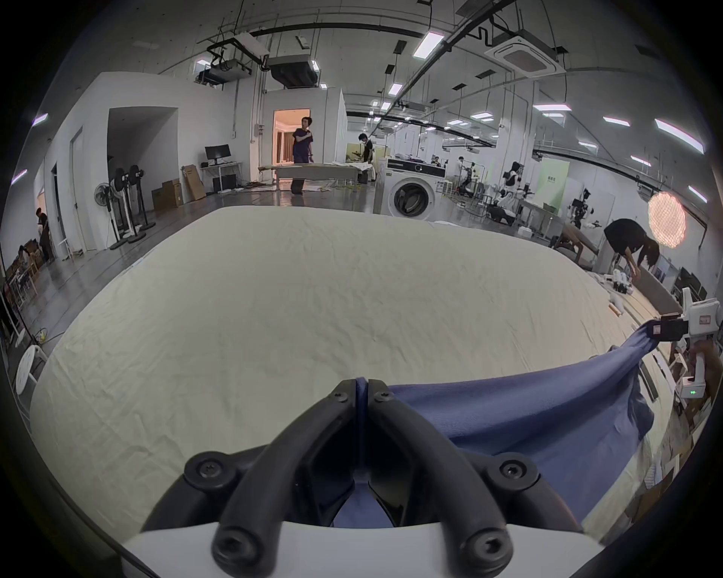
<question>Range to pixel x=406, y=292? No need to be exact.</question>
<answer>41 centimeters</answer>
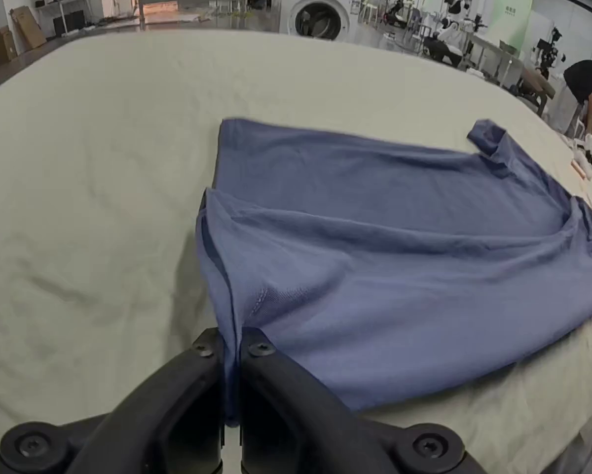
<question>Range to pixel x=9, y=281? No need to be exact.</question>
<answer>15 centimeters</answer>
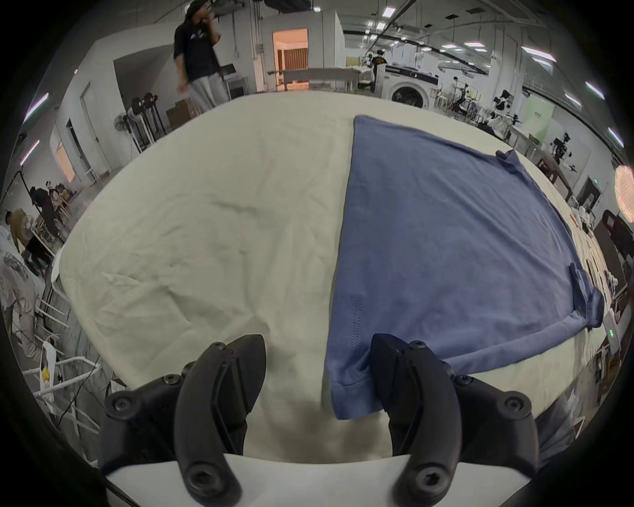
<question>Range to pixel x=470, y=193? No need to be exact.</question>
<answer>21 centimeters</answer>
